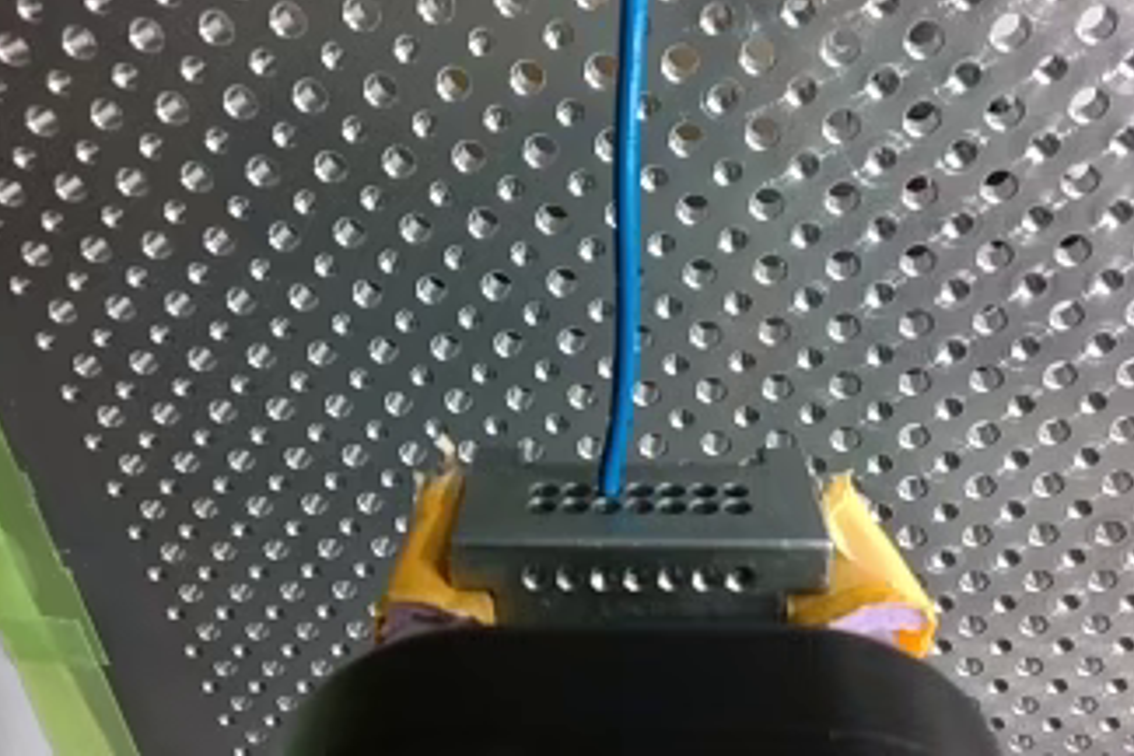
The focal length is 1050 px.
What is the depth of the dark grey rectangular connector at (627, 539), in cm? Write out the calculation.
Physical size ~ 4.0 cm
Opposite edges: (453, 539), (827, 539)
Size in pixels = 827 - 453 = 374 px
Depth = focal length * physical size / size in pixels = 1050 * 4.0 / 374 = 11.2 cm
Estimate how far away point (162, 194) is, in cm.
30.5
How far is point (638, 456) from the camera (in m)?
0.34
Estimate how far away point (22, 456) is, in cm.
36.7
